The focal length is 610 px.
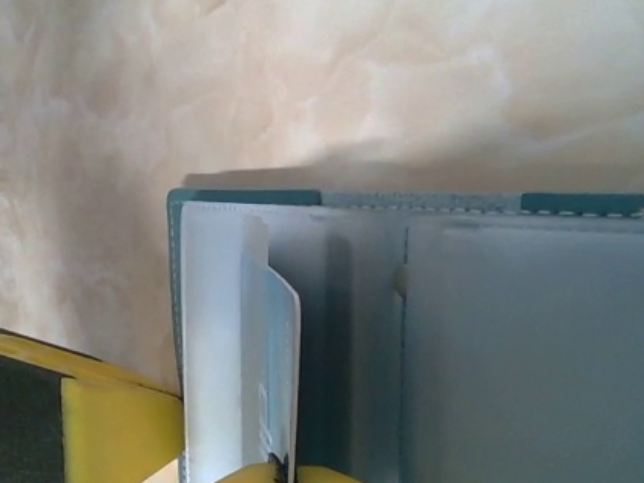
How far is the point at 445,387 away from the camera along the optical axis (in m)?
0.094

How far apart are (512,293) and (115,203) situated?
0.146 metres

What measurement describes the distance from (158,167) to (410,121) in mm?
91

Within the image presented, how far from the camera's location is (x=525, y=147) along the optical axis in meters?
0.091

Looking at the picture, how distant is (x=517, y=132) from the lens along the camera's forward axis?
0.302 ft

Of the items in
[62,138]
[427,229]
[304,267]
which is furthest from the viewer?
[62,138]

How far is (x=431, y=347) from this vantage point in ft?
0.316

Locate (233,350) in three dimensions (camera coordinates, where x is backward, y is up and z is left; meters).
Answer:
(-0.139, -0.025, 0.021)

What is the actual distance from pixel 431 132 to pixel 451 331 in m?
0.034

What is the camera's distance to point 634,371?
7.2cm

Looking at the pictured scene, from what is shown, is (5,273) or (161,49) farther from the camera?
(5,273)

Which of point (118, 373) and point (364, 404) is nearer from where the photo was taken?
point (364, 404)

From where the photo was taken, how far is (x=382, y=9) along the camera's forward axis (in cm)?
10.9

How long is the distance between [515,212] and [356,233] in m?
0.030

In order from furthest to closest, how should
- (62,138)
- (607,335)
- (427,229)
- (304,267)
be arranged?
1. (62,138)
2. (304,267)
3. (427,229)
4. (607,335)

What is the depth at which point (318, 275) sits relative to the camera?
0.117 m

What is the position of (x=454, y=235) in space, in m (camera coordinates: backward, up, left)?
(-0.092, 0.001, -0.020)

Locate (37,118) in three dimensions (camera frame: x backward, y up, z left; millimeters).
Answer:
(-246, 51, 118)

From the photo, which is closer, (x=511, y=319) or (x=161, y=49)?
(x=511, y=319)

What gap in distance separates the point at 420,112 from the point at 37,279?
0.216m

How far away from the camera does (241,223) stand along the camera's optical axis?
13.4cm

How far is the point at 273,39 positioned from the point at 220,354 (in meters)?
0.073

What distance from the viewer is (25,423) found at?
0.430 ft
